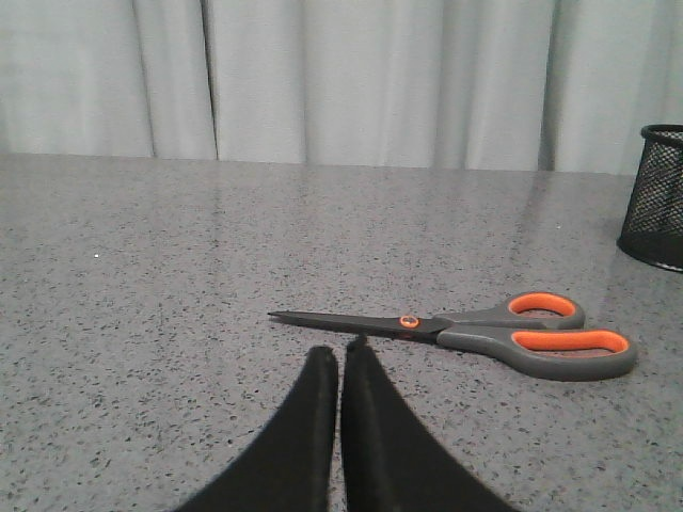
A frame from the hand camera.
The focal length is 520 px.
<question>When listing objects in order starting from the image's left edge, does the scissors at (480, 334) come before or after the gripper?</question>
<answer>after</answer>
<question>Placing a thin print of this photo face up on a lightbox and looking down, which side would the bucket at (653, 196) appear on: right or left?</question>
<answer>right</answer>
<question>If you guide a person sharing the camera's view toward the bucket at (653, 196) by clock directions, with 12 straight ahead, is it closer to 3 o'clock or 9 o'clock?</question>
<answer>3 o'clock</answer>
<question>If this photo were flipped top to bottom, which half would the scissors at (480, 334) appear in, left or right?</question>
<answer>right</answer>
